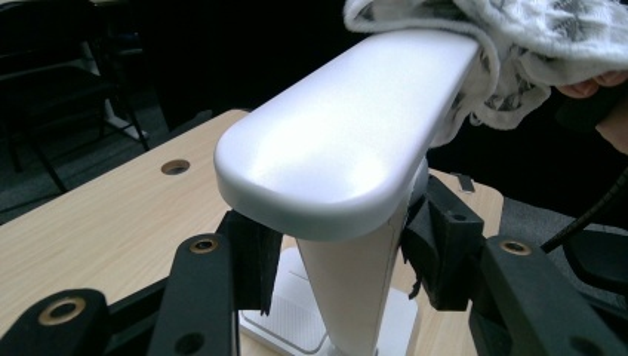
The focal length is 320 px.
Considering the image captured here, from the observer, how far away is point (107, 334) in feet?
0.195

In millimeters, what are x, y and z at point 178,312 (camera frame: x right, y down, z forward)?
(-23, 23, 54)

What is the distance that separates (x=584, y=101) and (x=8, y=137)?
197.9 cm

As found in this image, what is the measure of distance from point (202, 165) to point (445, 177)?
0.434 meters

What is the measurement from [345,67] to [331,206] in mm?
62

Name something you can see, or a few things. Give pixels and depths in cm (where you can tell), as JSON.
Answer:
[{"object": "post", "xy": [353, 295]}, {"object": "bar", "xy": [341, 140], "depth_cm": 7.5}]

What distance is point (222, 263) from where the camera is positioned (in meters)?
0.067

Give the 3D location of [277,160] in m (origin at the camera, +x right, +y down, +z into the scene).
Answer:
(-0.008, -0.004, 0.071)

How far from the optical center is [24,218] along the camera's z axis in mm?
452

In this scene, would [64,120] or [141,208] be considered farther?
[64,120]

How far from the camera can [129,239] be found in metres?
0.430

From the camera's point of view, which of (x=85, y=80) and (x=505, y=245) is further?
(x=85, y=80)

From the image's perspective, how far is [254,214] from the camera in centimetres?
6.9

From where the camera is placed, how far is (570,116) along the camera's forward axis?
20.9cm

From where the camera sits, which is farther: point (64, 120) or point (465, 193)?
point (64, 120)

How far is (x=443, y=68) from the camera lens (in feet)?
0.330

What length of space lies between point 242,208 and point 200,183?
1.628ft

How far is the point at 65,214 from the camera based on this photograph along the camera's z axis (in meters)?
0.463
